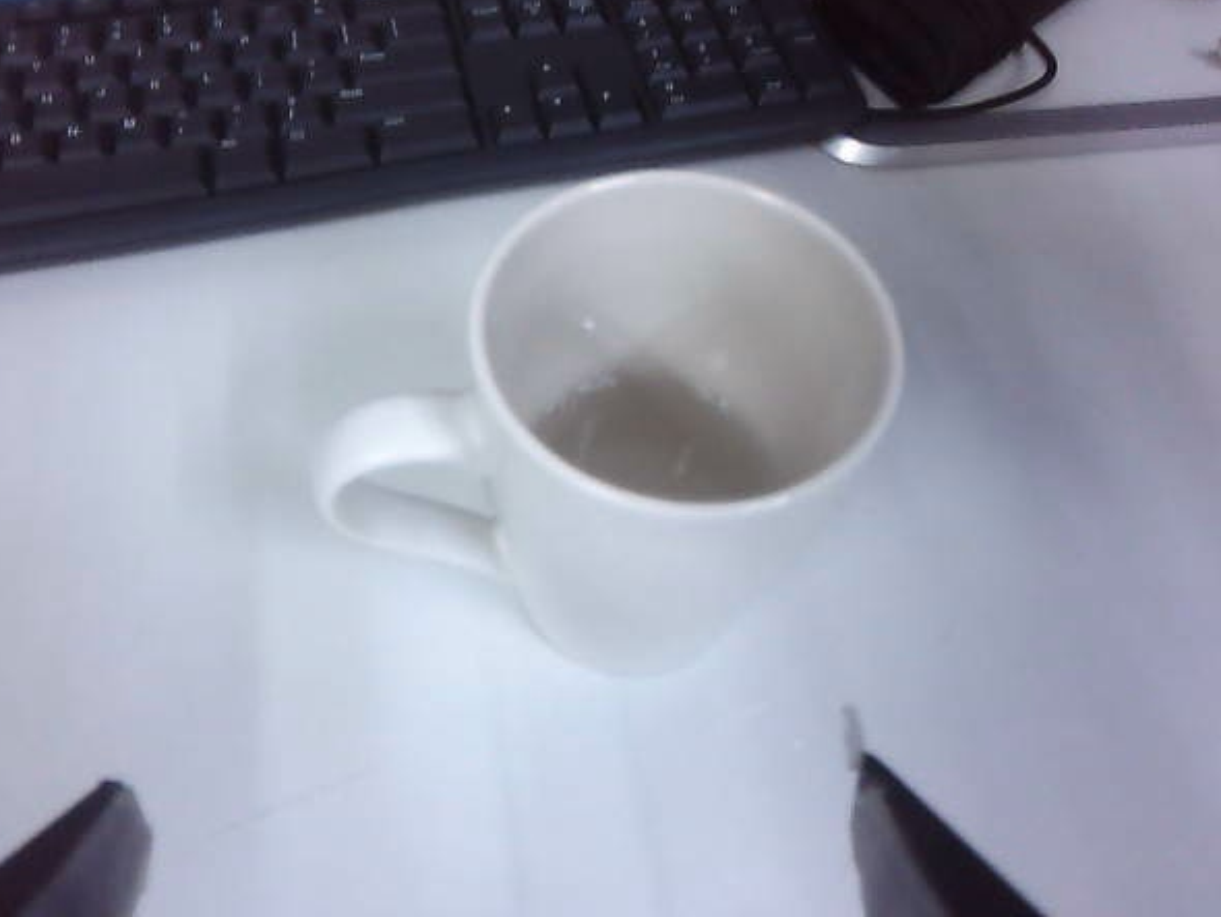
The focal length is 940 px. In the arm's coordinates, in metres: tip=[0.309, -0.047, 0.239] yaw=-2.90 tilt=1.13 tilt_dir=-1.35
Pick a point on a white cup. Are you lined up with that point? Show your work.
White cup: at (679, 328)
Where the gripper would land if lowered vertically: below the picture
Error right in the picture ≈ 0.036 m
Error up in the picture ≈ 0.135 m
Picture right, in the arm's axes = (cos(yaw), sin(yaw)) = (cos(-2.90), sin(-2.90)) = (-0.971, -0.239)
Picture up, in the arm's axes = (-sin(yaw), cos(yaw)) = (0.239, -0.971)
Move = error right · picture right + error up · picture up = 0.036 · (-0.971, -0.239) + 0.135 · (0.239, -0.971) = (-0.003, -0.140) m
Goal = tip + move = (0.309, -0.047) + (-0.003, -0.140) = (0.306, -0.187) m
Distance to move = √((-0.003)² + (-0.140)²) = 0.140 m
Lined up (within 0.02 m)? 0.140 ≥ 0.02, so no
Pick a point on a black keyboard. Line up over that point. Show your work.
Black keyboard: at (87, 119)
Where the gripper would land if lowered vertically: below the picture
Error right in the picture ≈ -0.168 m
Error up in the picture ≈ 0.261 m
Picture right, in the arm's axes = (cos(yaw), sin(yaw)) = (cos(-2.90), sin(-2.90)) = (-0.971, -0.239)
Picture up, in the arm's axes = (-sin(yaw), cos(yaw)) = (0.239, -0.971)
Move = error right · picture right + error up · picture up = -0.168 · (-0.971, -0.239) + 0.261 · (0.239, -0.971) = (0.226, -0.213) m
Goal = tip + move = (0.309, -0.047) + (0.226, -0.213) = (0.535, -0.260) m
Distance to move = √(0.226² + (-0.213)²) = 0.311 m
Already lined up (within 0.02 m)? 0.311 ≥ 0.02, so no
